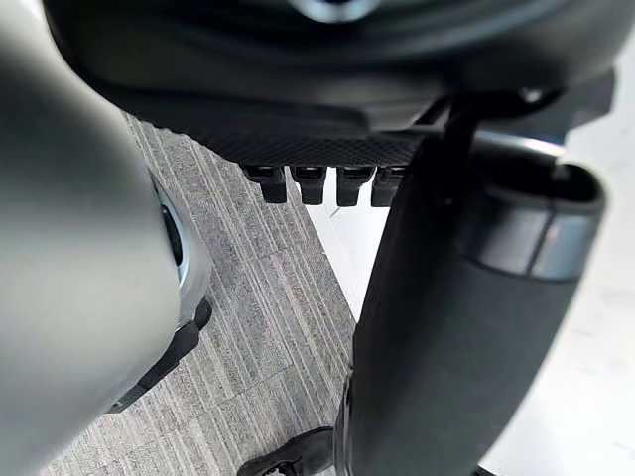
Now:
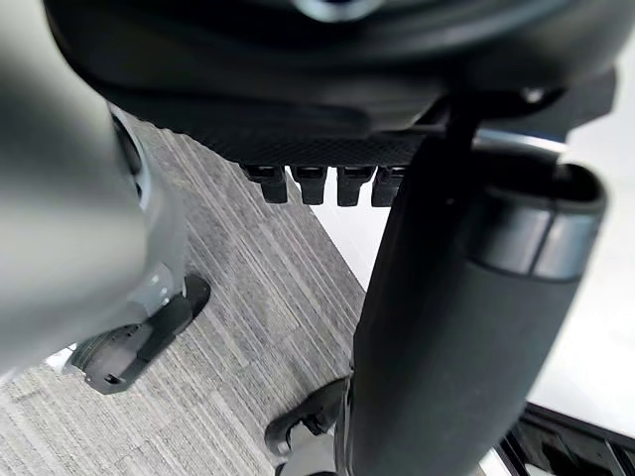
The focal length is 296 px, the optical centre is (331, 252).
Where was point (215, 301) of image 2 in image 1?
[213, 325]
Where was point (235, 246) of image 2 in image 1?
[244, 273]
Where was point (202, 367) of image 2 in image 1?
[187, 391]
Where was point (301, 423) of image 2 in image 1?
[277, 471]
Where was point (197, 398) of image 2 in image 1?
[175, 424]
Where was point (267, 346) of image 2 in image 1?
[256, 380]
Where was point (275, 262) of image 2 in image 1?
[279, 295]
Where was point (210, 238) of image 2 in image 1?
[222, 262]
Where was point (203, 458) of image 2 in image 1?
out of view
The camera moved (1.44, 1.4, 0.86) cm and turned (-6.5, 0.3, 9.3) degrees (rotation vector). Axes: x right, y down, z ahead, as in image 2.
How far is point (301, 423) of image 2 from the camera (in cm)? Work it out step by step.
Same point in image 1: (277, 471)
Lens distortion: small
Without the rotation = (277, 471) rotated by (6.5, -0.3, -9.3) degrees = (310, 428)
Shift in x = 310 - 301 = 9 px, too small to triangulate
Estimated depth: about 52.4 cm
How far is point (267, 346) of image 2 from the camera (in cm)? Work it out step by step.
Same point in image 1: (256, 380)
Lens distortion: small
Without the rotation = (256, 380) rotated by (6.5, -0.3, -9.3) degrees = (276, 352)
Shift in x = 276 - 267 = 9 px, too small to triangulate
Estimated depth: about 55.1 cm
